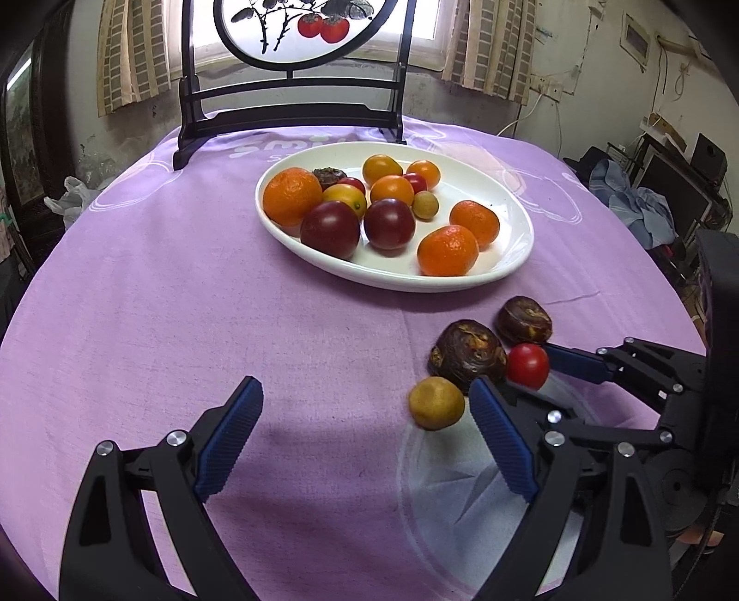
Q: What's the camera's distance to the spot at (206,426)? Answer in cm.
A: 7.6cm
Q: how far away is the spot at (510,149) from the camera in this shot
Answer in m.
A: 0.458m
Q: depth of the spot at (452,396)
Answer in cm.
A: 12.9cm
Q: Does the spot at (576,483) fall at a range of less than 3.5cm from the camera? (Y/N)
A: N
